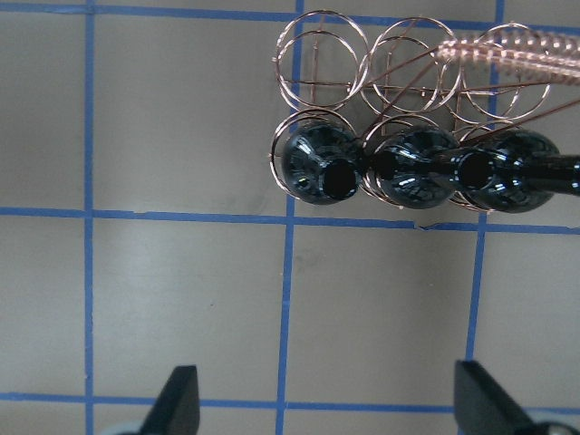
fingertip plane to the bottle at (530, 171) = 18.0 cm
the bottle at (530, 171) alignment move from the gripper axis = 17.5 cm right, 7.4 cm up
